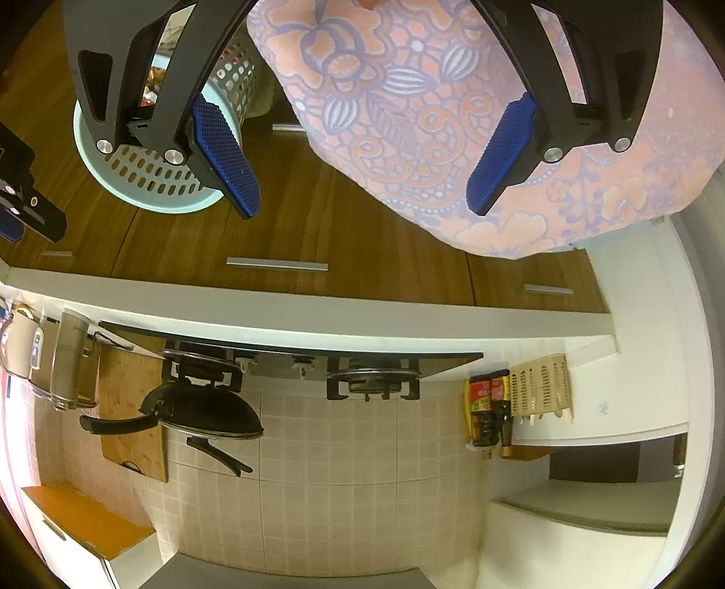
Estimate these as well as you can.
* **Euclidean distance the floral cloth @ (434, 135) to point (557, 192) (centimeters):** 16.2
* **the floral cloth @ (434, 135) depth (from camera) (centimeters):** 20.0
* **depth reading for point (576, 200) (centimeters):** 24.2
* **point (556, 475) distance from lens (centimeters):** 76.7
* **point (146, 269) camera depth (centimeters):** 33.4
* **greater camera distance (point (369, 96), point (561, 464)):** point (561, 464)
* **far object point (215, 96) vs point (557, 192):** point (557, 192)
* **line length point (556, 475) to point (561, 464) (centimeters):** 6.1
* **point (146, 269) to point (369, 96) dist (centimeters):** 39.2
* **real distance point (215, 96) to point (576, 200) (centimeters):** 40.8
